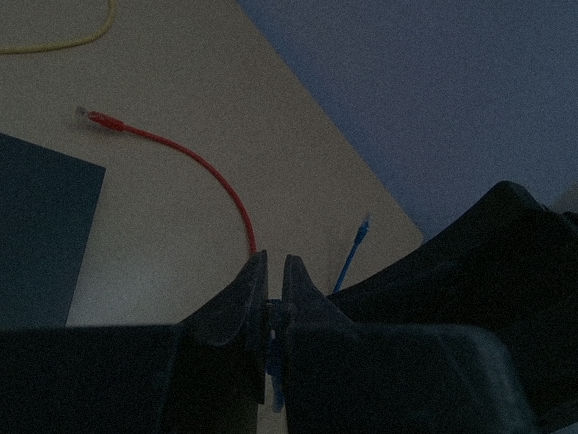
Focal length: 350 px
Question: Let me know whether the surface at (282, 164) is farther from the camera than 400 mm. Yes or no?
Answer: Yes.

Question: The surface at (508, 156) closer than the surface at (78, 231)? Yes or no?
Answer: No.

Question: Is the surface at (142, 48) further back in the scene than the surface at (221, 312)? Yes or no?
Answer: Yes.

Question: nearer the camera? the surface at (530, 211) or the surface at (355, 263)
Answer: The surface at (530, 211).

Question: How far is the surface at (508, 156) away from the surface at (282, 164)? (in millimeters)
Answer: Around 383 mm.

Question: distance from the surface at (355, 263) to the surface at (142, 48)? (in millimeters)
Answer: Around 402 mm.

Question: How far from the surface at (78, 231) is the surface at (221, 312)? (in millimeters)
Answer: Around 235 mm.

